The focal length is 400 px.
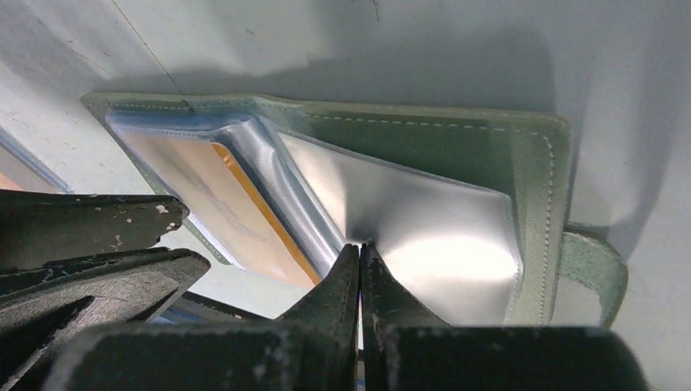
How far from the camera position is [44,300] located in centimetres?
11.4

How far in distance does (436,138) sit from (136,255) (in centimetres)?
10.3

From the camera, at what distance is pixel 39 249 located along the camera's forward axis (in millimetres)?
144

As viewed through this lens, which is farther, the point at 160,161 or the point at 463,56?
the point at 160,161

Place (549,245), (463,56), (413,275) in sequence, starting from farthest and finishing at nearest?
(413,275) > (549,245) > (463,56)

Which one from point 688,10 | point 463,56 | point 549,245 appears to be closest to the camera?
point 688,10

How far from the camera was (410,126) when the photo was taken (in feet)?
0.299

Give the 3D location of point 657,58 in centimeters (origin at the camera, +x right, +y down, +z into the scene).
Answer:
(5.0, -2.2, 6.1)

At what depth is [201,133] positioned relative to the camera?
11.6 centimetres

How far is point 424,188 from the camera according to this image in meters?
0.102

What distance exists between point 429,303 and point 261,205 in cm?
7.2

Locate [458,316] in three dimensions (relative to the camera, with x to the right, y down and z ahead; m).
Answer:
(0.042, 0.045, 0.146)

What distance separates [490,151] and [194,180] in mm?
103

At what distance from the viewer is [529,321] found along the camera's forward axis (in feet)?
0.419

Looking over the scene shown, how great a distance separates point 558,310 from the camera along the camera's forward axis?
0.124m

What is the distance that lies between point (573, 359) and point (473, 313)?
114mm

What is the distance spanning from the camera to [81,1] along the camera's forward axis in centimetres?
11.1

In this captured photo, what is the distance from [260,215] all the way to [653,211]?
0.111 meters

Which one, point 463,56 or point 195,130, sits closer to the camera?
point 463,56

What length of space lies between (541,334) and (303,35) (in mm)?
77

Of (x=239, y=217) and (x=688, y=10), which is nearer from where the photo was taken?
(x=688, y=10)

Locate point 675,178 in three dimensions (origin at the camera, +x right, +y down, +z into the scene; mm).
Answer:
(65, -3, 75)

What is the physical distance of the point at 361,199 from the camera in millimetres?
117
